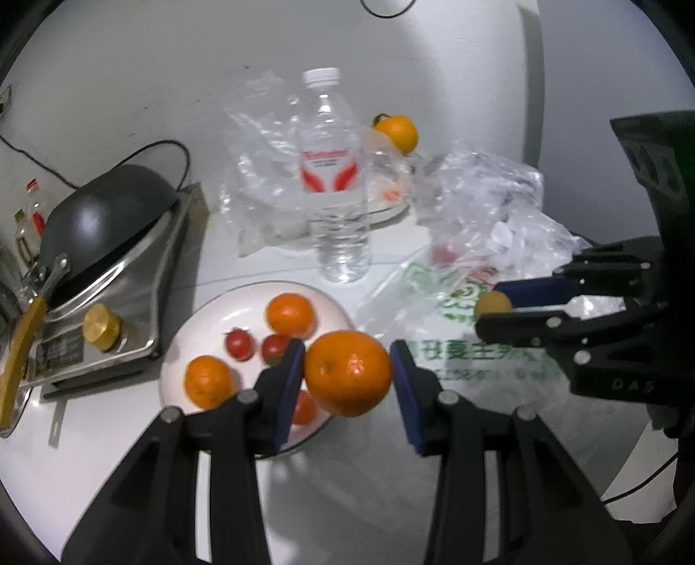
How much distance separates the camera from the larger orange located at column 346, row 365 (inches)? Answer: 4.1
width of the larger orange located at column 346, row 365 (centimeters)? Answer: 3.7
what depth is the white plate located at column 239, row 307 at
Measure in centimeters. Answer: 25.8
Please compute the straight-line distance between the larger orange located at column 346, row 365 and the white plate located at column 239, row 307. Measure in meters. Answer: 0.190
